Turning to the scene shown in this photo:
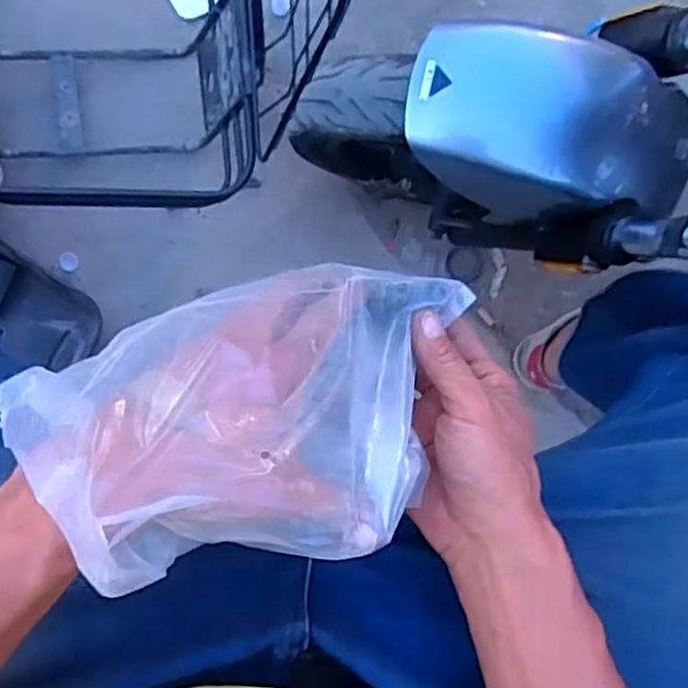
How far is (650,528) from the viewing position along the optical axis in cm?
41.9

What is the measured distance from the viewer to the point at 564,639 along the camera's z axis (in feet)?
1.13

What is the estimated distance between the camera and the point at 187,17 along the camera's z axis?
2.894 ft

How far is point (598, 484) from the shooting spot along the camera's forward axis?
0.44 m

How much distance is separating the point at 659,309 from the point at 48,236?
0.70 meters

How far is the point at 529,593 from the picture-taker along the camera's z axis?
351 millimetres

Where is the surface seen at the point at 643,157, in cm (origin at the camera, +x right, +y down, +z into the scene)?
(24.5, -14.9, 63.2)

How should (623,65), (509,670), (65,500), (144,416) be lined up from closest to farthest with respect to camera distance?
(65,500) < (144,416) < (509,670) < (623,65)

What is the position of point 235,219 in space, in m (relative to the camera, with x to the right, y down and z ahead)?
(-0.139, -0.150, 0.907)

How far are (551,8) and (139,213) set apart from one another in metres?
0.55

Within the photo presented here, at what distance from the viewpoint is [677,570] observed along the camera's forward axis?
41.0 centimetres

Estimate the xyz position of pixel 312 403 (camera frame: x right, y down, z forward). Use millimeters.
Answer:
(-16, 29, 333)

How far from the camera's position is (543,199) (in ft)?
1.99

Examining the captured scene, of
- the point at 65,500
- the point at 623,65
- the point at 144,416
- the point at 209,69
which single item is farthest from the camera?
the point at 209,69

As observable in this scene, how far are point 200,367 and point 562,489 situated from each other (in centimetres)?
25.9

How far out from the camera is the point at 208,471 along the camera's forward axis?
0.30 m

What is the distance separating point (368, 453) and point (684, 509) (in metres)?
0.20

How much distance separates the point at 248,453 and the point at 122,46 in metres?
0.72

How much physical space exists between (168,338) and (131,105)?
2.120 feet

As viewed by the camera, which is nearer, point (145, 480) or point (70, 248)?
point (145, 480)

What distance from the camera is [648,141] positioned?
0.63 meters

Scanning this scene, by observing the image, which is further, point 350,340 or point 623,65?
point 623,65

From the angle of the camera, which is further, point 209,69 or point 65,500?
point 209,69
